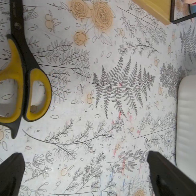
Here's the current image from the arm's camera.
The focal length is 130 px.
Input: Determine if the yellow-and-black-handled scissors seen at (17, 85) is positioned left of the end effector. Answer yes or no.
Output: Yes.
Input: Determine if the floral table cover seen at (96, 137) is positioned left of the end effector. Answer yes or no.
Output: No.
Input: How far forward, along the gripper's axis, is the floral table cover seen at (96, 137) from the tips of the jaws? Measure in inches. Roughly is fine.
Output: 3 in.
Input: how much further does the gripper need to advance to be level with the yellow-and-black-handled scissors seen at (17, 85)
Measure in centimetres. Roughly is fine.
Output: 6 cm.
